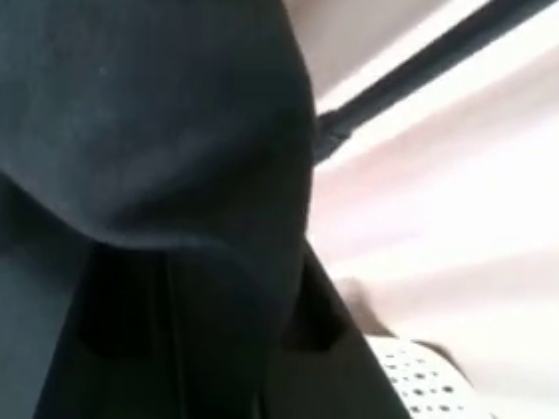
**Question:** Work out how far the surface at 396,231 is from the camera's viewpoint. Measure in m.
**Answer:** Roughly 0.898 metres from the viewpoint.

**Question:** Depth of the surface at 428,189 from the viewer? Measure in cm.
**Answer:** Maybe 81.5 centimetres.

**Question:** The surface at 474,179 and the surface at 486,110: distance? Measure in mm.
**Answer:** Around 95 millimetres.

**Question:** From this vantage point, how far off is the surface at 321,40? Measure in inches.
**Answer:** Estimated at 29.7 inches.

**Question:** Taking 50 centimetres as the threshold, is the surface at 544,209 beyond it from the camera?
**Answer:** Yep

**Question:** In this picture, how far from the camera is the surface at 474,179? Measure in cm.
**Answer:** Maybe 76.7 centimetres.

